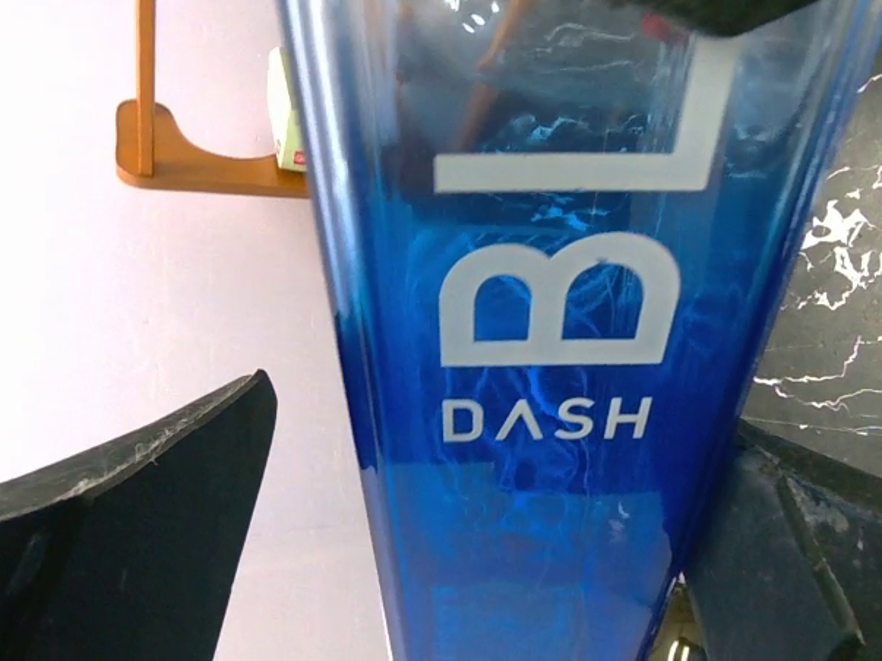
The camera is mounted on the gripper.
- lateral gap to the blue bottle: 1.3 cm to the right
